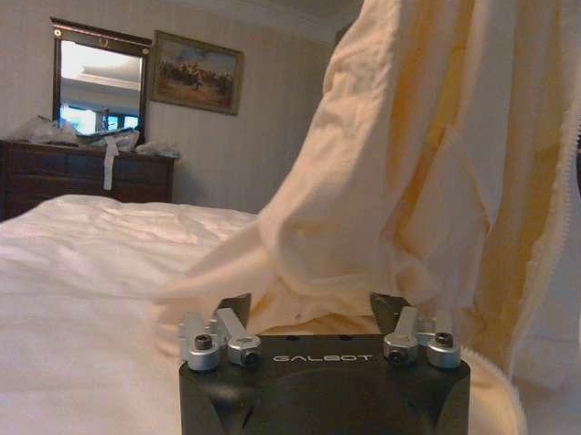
### Range to point x=117, y=259?
about 1.9 ft

### Can you tell how far point x=98, y=272 is from the camera?
about 1.7 ft

### How far does the camera sit from point x=22, y=202?
about 8.6 ft

### Which is further into the scene, point x=90, y=33 or point x=110, y=362?
point x=90, y=33

### I want to know how far point x=101, y=70 is from the camera.
about 10.2 ft

### Checking: how far is point x=248, y=117 from my camera right now?
about 12.1 ft

### If you stretched a string from point x=22, y=202 straight to point x=98, y=272, how long would it be?
about 8.9 ft

